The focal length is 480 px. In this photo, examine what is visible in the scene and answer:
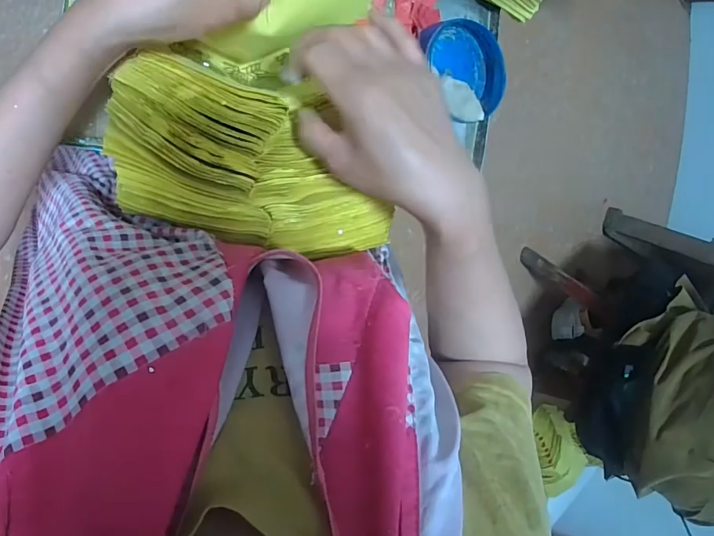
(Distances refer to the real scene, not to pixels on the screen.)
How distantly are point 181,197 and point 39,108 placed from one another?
117 mm

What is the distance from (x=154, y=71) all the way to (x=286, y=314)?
0.572ft

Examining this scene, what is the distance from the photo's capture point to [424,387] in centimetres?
28.9

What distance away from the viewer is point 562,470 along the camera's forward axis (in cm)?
141.5

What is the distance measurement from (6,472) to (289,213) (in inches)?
9.75

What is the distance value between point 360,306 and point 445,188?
0.086 metres

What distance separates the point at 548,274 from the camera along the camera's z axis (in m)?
1.226

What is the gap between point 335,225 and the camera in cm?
35.8

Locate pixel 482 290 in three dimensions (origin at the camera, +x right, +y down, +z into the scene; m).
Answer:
(0.090, 0.017, 0.336)

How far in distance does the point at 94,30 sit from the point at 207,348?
17.6 centimetres

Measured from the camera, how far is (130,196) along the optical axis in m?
0.293

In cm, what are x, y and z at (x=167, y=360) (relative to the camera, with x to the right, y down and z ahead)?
(-8.4, 4.4, 20.3)

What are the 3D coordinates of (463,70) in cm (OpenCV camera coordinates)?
(13.5, -22.2, 52.0)

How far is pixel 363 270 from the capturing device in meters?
0.308

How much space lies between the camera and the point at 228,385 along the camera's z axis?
241 millimetres

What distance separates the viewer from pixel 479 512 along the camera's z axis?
22.7 cm

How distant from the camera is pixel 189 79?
0.281 metres

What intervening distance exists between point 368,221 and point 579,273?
125.1cm
